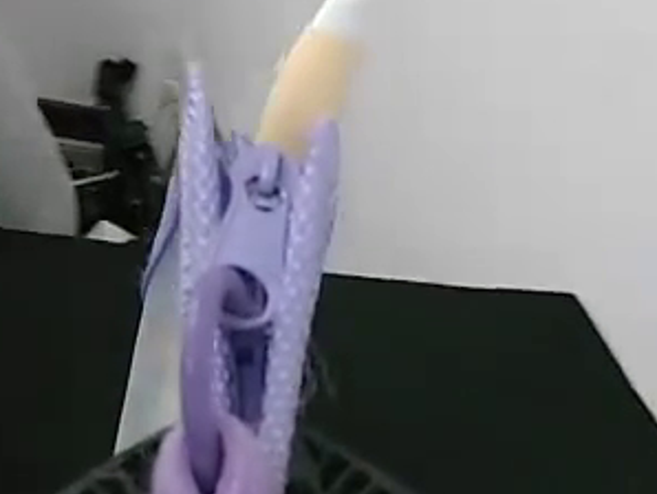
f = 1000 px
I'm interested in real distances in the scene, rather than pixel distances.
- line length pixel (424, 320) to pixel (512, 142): 29.0 cm.
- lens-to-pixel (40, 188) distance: 64.3 cm.
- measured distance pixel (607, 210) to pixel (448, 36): 25.9 cm.
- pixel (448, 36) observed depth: 93.5 cm.
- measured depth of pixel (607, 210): 76.5 cm.
